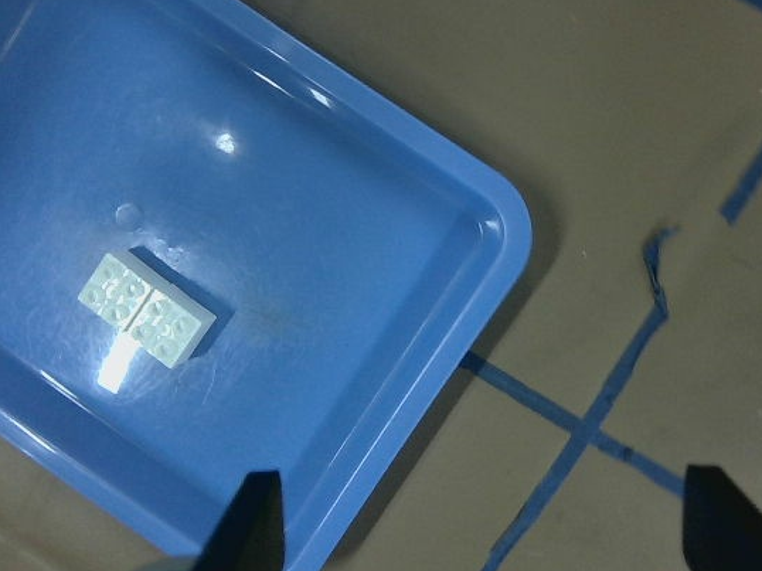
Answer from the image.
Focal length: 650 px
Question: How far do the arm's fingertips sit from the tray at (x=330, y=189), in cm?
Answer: approx 22.8 cm

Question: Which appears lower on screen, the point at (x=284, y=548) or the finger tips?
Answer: In the frame, the point at (x=284, y=548) appears lower than the finger tips.

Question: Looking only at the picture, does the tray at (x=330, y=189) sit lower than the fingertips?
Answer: No.

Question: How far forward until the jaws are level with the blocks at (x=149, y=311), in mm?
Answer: Looks like 195 mm.

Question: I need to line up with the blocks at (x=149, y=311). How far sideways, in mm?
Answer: About 165 mm to the left, I think.

